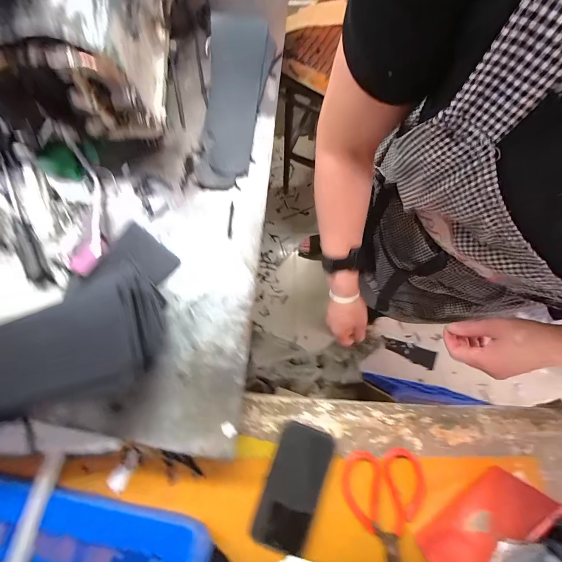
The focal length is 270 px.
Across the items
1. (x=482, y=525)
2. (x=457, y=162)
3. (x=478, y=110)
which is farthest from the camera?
(x=482, y=525)

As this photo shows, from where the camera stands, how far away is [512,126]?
6.04 inches

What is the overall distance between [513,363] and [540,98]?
0.953 ft

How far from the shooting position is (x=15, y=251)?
0.359 m

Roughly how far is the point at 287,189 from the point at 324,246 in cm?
88.7

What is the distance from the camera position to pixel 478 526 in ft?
1.041

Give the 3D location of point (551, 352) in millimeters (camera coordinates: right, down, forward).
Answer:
(290, 77, 290)

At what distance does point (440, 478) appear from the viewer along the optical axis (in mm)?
409

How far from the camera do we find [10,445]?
32.8 centimetres

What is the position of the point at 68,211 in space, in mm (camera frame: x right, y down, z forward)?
(-297, -97, 376)

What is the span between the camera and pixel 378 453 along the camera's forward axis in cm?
37.8

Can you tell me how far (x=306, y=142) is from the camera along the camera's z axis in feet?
4.033

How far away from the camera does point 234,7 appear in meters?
0.428

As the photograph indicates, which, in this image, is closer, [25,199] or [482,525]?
[482,525]

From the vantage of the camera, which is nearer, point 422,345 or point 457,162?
point 457,162

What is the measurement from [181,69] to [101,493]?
0.627 meters

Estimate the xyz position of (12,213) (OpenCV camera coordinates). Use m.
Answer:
(-0.384, -0.096, 0.386)

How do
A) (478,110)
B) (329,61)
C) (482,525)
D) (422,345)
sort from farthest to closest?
(422,345) → (329,61) → (482,525) → (478,110)

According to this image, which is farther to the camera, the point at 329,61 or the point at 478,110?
the point at 329,61

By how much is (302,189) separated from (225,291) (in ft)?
3.081

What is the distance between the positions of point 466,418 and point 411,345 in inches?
29.49

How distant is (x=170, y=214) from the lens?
385 millimetres

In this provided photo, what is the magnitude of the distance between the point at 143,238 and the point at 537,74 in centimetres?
39.9
